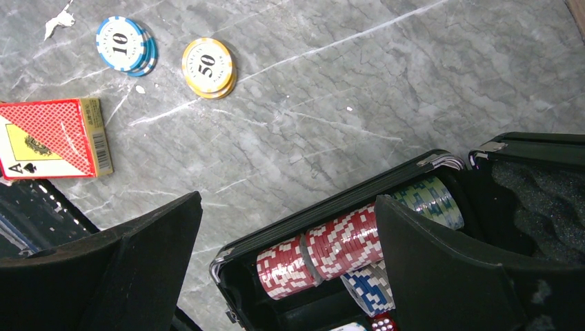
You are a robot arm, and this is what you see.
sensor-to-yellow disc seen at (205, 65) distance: 23 centimeters.
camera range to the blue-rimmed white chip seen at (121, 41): 23 centimeters.
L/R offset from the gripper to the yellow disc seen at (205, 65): Left 6 centimeters.
